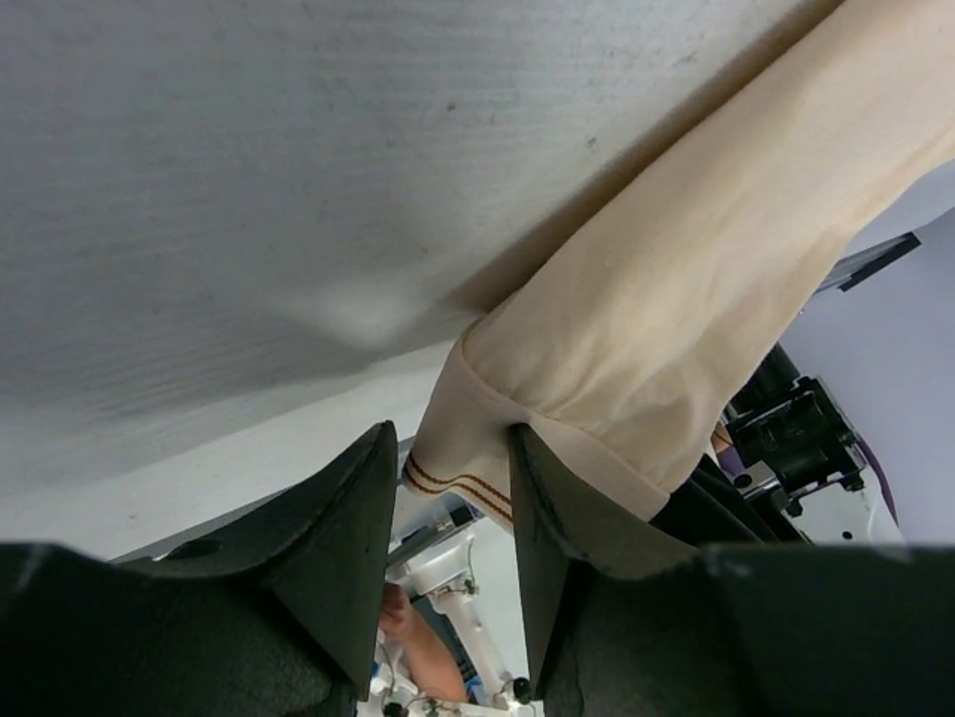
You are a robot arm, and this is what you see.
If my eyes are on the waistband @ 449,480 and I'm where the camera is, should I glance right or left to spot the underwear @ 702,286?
Right.
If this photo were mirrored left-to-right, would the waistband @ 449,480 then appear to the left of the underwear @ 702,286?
No.
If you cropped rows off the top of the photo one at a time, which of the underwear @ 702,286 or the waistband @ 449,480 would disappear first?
The underwear.
